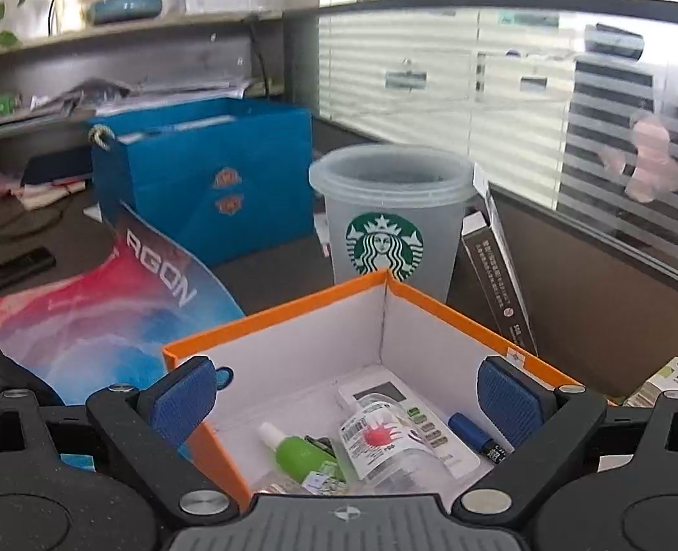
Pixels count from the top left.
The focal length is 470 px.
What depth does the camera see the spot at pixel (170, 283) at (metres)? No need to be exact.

I'd say 0.56m.

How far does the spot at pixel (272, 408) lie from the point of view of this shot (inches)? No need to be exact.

The depth is 15in.

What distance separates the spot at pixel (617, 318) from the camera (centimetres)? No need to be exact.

That's 38cm.

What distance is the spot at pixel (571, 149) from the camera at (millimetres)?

The camera is 399mm from the spot at pixel (571, 149).

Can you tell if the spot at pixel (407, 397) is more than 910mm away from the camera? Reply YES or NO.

NO

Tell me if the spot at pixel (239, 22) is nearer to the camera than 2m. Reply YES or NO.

YES

